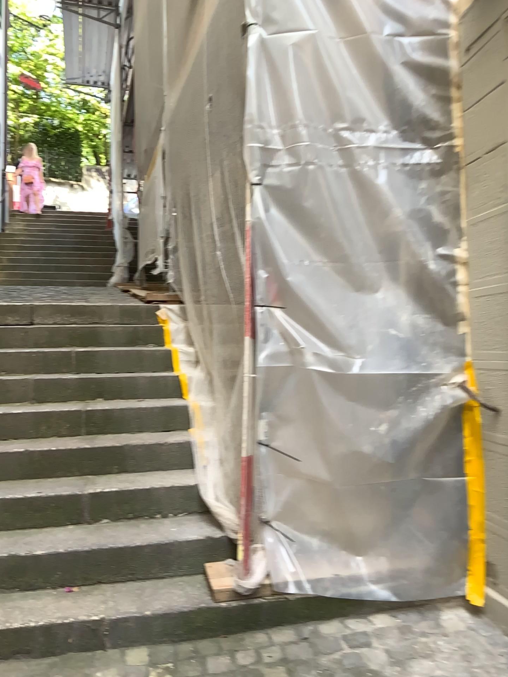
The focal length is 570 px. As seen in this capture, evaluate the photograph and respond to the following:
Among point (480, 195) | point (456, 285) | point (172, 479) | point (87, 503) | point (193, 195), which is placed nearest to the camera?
point (480, 195)

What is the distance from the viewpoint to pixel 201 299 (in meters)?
3.59

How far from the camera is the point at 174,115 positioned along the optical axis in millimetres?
4415

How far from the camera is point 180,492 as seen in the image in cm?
290

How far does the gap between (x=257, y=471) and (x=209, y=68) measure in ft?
7.28

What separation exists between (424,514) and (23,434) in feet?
7.12

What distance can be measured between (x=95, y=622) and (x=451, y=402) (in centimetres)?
165

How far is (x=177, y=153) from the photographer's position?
432cm

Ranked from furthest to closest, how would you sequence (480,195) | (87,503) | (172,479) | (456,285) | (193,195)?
(193,195) → (172,479) → (87,503) → (456,285) → (480,195)

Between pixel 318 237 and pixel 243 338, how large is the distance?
1.82ft

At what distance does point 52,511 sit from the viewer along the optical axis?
2.71 m

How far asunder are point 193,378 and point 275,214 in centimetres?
160

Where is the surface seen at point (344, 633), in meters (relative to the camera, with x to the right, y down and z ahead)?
(0.35, 1.14, 2.21)

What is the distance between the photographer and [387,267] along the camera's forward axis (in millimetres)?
2485

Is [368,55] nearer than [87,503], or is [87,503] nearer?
[368,55]

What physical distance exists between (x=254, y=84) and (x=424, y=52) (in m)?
0.74

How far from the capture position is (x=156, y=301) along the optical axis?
4.79 meters

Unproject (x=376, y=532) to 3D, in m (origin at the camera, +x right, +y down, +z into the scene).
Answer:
(0.52, 0.82, 2.39)

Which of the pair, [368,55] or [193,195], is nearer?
[368,55]

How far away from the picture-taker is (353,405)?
7.82ft

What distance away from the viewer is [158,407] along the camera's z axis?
139 inches

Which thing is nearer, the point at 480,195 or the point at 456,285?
the point at 480,195

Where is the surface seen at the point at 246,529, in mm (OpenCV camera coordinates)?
(-30, 769, 2285)
